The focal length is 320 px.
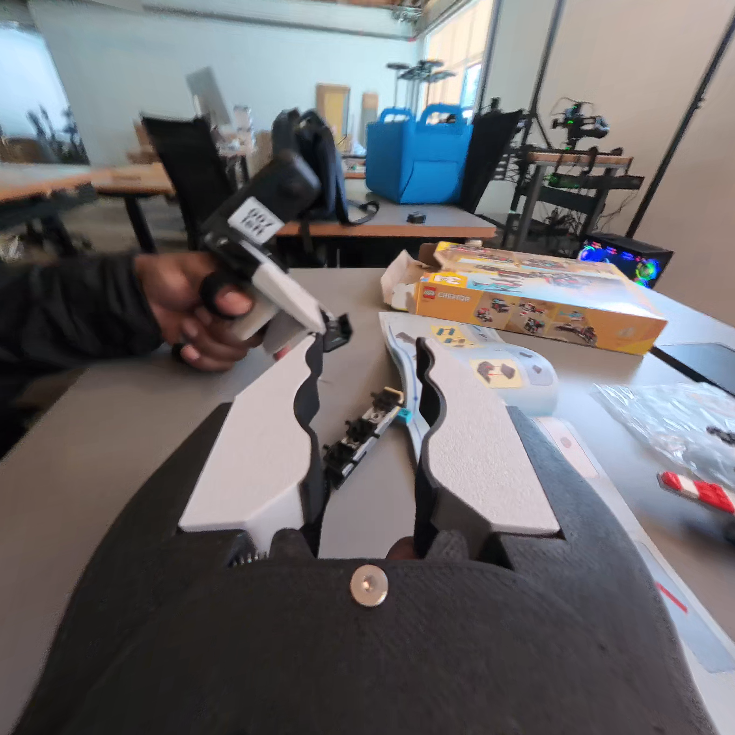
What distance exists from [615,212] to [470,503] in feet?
10.986

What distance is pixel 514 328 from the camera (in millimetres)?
379

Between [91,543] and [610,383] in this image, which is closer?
[91,543]

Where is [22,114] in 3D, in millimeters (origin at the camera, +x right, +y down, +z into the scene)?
(-4333, -3182, 4056)

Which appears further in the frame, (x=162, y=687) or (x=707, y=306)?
(x=707, y=306)

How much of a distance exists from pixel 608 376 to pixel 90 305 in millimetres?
481

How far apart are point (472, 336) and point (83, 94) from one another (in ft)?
22.056

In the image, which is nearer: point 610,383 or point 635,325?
point 610,383

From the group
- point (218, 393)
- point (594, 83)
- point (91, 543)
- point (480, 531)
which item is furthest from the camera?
point (594, 83)

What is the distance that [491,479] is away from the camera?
0.073m

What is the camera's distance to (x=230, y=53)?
4.610 meters

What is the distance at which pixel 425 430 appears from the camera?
0.240 m

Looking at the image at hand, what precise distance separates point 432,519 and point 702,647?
181 millimetres

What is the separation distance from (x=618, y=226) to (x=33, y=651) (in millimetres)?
3405

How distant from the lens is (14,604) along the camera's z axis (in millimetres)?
149

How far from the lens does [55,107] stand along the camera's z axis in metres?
4.322

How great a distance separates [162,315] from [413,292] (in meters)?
0.265

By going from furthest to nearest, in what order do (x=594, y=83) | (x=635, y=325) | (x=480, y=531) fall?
(x=594, y=83), (x=635, y=325), (x=480, y=531)

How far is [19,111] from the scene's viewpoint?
4.027 meters

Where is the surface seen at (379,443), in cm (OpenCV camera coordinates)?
(1.0, 5.6, 23.5)

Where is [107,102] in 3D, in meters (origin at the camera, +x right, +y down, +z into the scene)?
(-3.597, -3.691, 4.467)

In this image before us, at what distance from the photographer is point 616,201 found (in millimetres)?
2474

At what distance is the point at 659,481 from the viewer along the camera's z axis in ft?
0.652
